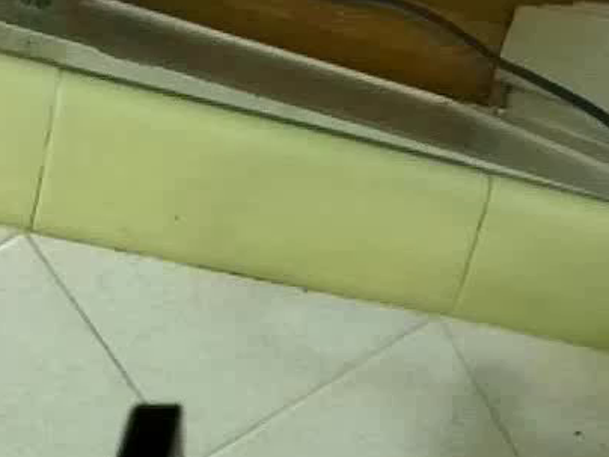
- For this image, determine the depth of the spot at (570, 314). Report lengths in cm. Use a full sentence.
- The distance from the camera to the spot at (570, 314) is 41.9 cm.
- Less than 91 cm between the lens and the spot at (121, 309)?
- yep
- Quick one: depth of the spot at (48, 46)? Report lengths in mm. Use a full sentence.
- The spot at (48, 46) is at a depth of 468 mm.
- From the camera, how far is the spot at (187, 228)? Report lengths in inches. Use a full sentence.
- The range from the camera to the spot at (187, 228) is 15.0 in.
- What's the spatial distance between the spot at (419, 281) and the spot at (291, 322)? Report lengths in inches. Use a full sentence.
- A straight line from the spot at (419, 281) to the spot at (291, 322) would be 1.9 in long.
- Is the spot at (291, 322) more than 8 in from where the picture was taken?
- yep
